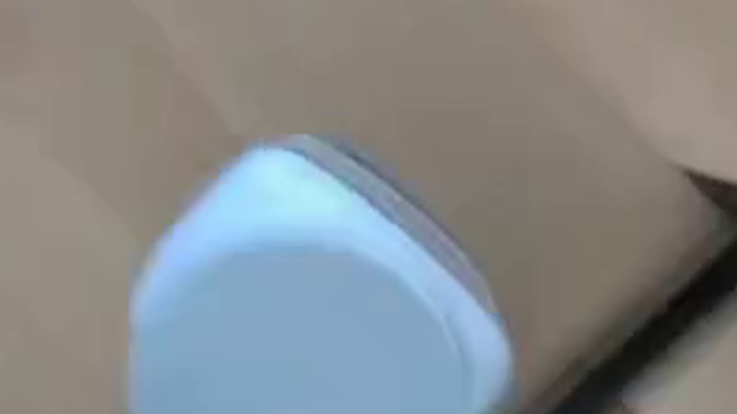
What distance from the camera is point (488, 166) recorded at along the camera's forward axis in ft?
0.580

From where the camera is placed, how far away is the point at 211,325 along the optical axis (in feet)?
0.306

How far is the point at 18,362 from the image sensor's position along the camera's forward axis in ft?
0.614

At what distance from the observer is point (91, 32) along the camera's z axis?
17.8 centimetres

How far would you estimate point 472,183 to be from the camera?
177mm

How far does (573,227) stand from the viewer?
17.7 centimetres

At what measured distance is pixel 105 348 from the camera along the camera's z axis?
0.185 m

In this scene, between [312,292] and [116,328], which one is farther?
[116,328]

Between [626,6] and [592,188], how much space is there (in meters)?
0.159

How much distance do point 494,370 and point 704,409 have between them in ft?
0.852

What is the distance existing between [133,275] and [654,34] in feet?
0.682

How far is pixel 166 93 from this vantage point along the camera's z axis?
0.178 meters

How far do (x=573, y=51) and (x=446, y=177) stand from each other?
6.23 inches

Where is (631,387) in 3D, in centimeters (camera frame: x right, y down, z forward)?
(4.3, 3.0, 14.9)

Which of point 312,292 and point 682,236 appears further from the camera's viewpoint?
point 682,236

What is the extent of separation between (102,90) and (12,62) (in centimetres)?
1.9

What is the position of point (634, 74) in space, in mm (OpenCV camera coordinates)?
(88, -43, 319)

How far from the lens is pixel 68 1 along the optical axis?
0.177m

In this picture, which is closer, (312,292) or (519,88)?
(312,292)

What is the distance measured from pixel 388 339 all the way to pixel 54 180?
0.369 feet

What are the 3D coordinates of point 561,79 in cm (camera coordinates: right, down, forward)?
(3.5, -2.3, 17.5)
